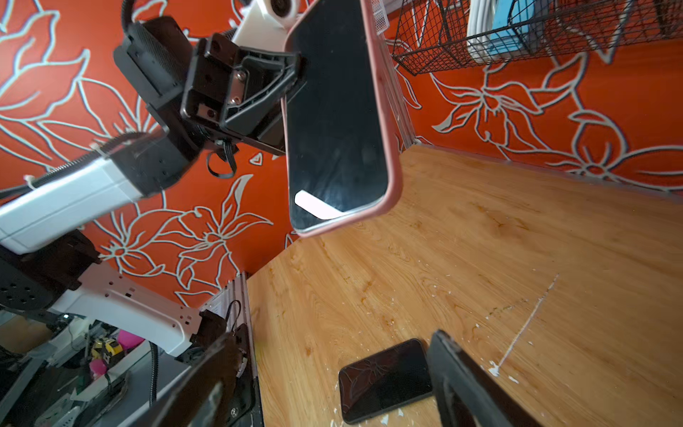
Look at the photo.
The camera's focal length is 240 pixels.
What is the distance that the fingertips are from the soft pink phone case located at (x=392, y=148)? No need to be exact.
My estimate: 8 cm.
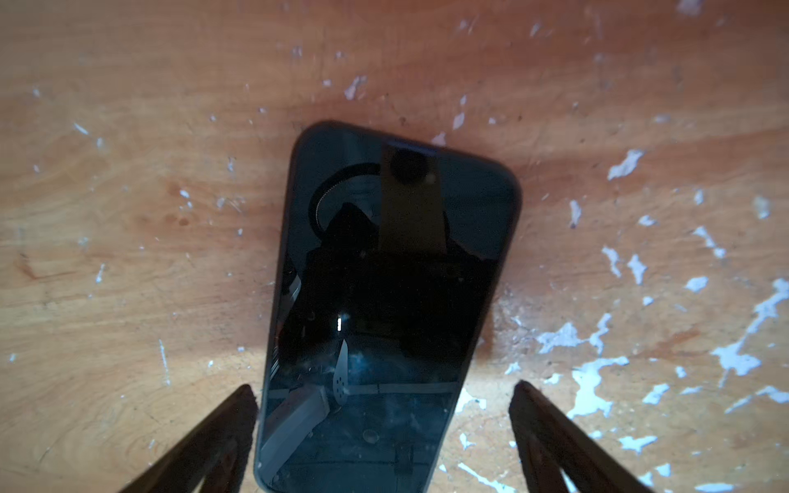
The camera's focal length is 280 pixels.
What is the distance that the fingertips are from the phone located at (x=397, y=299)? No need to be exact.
My estimate: 3 cm.
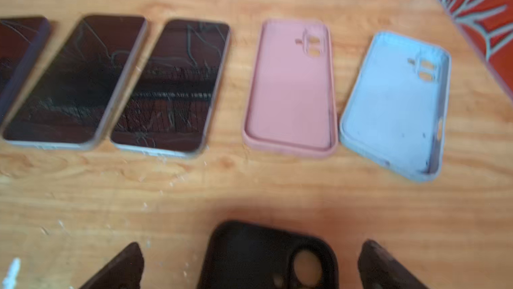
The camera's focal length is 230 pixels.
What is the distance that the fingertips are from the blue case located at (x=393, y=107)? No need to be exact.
My estimate: 17 cm.
